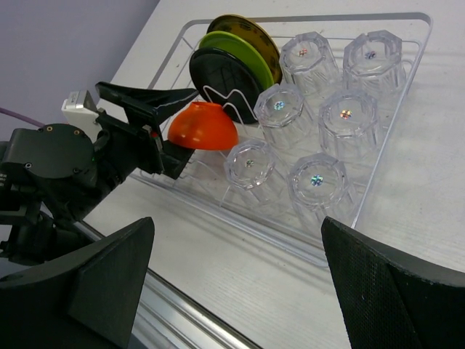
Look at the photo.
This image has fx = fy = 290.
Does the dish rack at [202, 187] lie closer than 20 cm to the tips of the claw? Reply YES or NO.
NO

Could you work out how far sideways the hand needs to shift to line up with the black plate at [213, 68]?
3.7 cm left, roughly.

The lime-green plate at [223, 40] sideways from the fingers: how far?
Maybe 2.1 cm left.

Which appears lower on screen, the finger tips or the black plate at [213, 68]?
In the image, the finger tips appear lower than the black plate at [213, 68].

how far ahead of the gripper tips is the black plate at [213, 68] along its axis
Estimated 32.7 cm.

